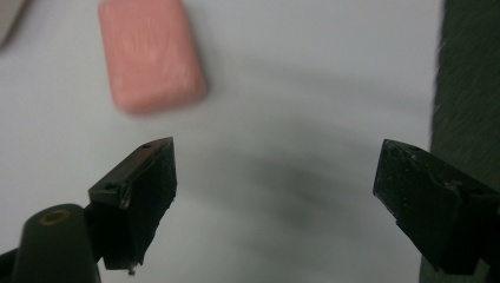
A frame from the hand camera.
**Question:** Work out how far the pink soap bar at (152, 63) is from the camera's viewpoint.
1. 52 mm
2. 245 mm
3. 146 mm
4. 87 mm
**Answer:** 3

